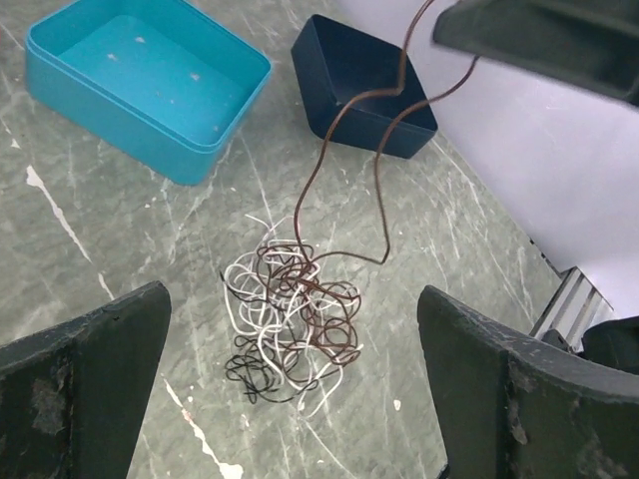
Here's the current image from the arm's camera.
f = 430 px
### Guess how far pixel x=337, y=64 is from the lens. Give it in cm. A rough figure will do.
67 cm

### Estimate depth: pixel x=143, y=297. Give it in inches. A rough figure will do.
5 in

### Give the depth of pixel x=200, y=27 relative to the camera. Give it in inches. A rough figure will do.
19 in

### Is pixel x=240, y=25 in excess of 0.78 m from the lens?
no

